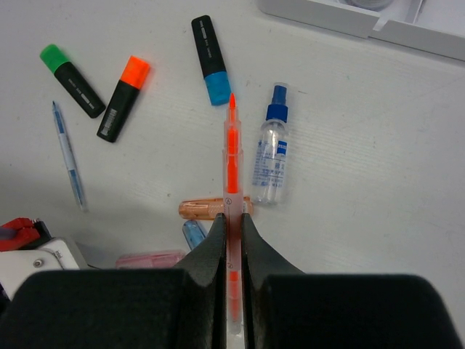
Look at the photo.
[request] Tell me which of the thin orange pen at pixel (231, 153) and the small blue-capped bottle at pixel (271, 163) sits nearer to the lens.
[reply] The thin orange pen.
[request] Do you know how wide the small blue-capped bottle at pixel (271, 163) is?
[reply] About 3.2 cm.
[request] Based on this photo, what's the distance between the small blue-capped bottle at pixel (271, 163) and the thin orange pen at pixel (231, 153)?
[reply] About 17.0 cm.
